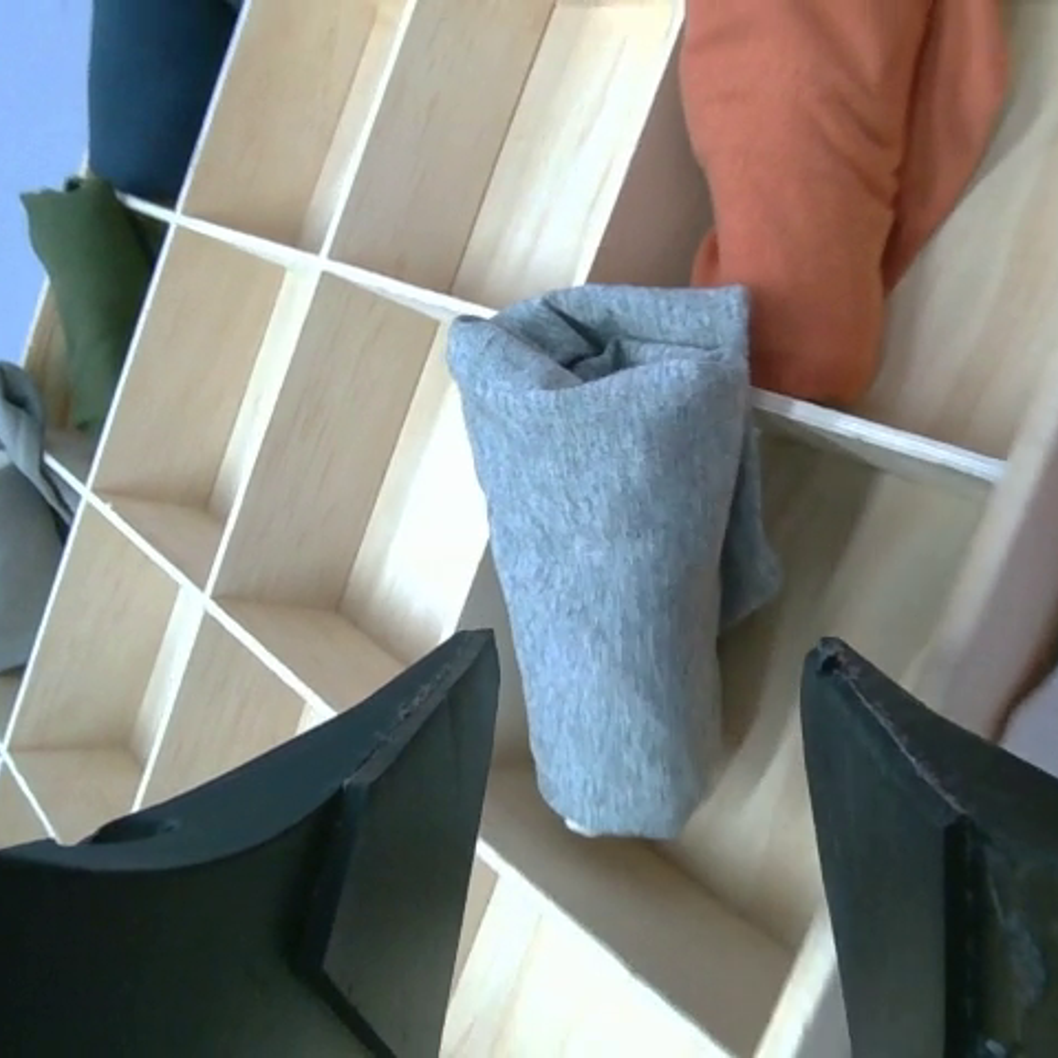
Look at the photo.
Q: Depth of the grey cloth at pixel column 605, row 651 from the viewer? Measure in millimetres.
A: 178
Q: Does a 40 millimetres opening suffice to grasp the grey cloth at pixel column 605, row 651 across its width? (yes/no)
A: No
